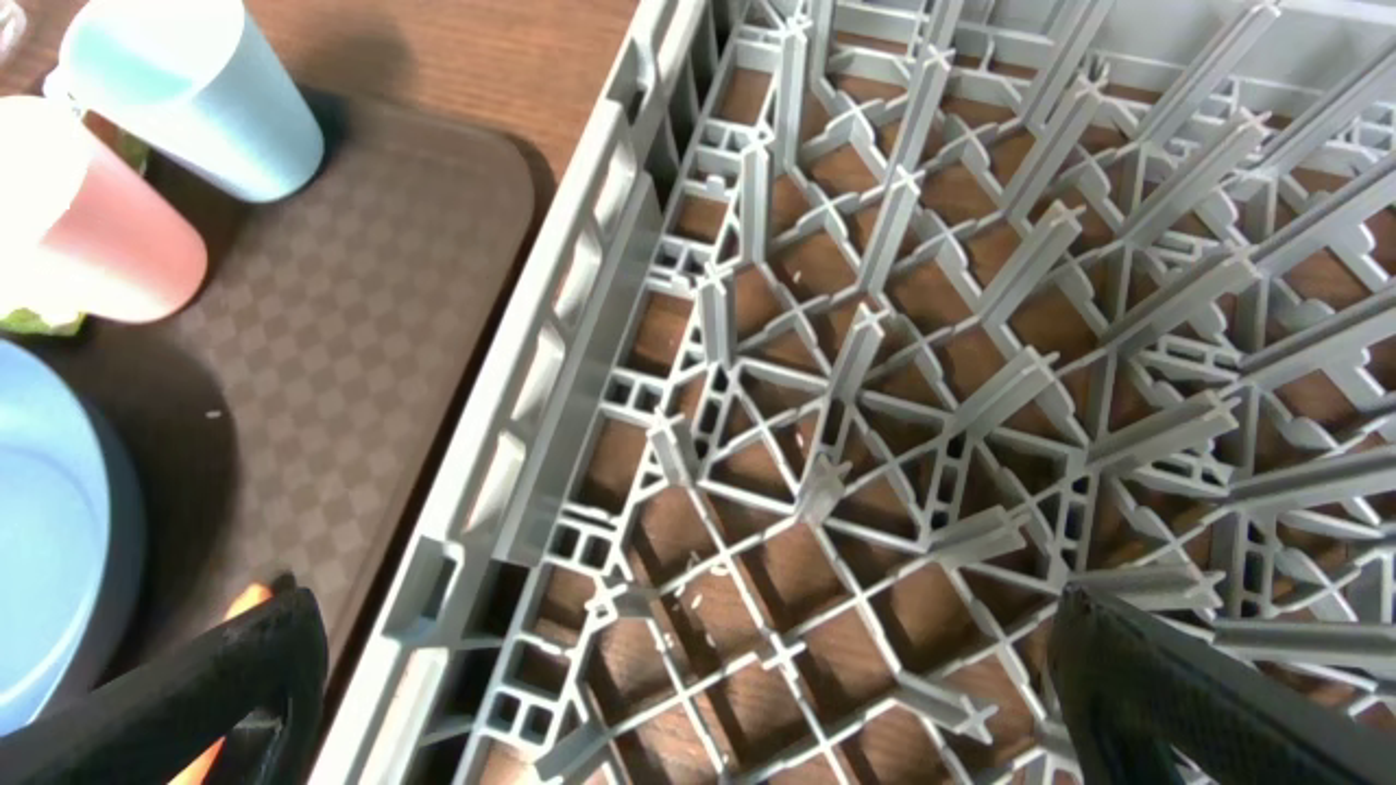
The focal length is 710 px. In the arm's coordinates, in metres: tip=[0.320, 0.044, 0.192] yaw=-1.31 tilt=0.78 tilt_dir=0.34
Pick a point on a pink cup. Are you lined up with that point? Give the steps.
Pink cup: at (103, 254)
Where the gripper would land if lowered straight down: (728, 647)
Offset right in the picture ≈ -0.254 m
Offset up in the picture ≈ 0.149 m
Picture right, in the arm's axes = (cos(yaw), sin(yaw)) = (cos(-1.31), sin(-1.31)) = (0.258, -0.966)
Picture up, in the arm's axes = (-sin(yaw), cos(yaw)) = (0.966, 0.258)
Move = offset right * picture right + offset up * picture up = -0.254 * (0.258, -0.966) + 0.149 * (0.966, 0.258) = (0.078, 0.284) m
Target = tip + move = (0.320, 0.044) + (0.078, 0.284) = (0.398, 0.328) m
Length of the move = sqrt(0.078^2 + 0.284^2) = 0.295 m
Lined up (within 0.02 m)? 0.295 >= 0.02, so no
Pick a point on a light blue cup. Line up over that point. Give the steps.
Light blue cup: at (171, 66)
Where the gripper would land if lowered straight down: (728, 647)
Offset right in the picture ≈ -0.253 m
Offset up in the picture ≈ 0.248 m
Picture right, in the arm's axes = (cos(yaw), sin(yaw)) = (cos(-1.31), sin(-1.31)) = (0.258, -0.966)
Picture up, in the arm's axes = (-sin(yaw), cos(yaw)) = (0.966, 0.258)
Move = offset right * picture right + offset up * picture up = -0.253 * (0.258, -0.966) + 0.248 * (0.966, 0.258) = (0.174, 0.308) m
Target = tip + move = (0.320, 0.044) + (0.174, 0.308) = (0.494, 0.352) m
Length of the move = sqrt(0.174^2 + 0.308^2) = 0.354 m
Lined up before moving (within 0.02 m)? 0.354 >= 0.02, so no
